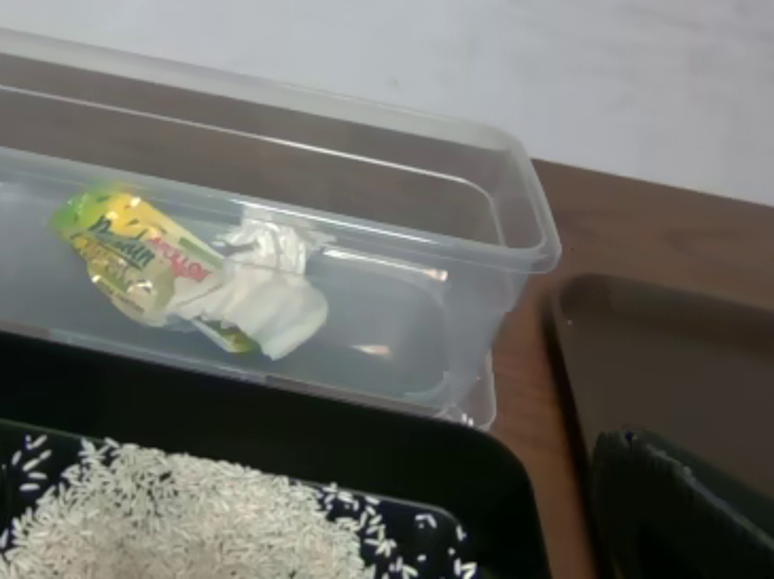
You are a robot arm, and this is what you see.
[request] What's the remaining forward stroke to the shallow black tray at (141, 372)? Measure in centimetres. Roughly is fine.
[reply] 15 cm
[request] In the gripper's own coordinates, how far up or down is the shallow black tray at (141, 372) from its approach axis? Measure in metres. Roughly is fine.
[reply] 0.10 m down
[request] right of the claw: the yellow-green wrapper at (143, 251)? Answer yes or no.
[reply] no
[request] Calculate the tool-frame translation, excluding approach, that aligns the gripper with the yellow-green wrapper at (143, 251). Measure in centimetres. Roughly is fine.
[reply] 7 cm left, 7 cm down
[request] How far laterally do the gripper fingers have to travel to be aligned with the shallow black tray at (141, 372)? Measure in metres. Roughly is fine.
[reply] 0.06 m left
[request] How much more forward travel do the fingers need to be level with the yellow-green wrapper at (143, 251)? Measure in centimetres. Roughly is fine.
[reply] 19 cm
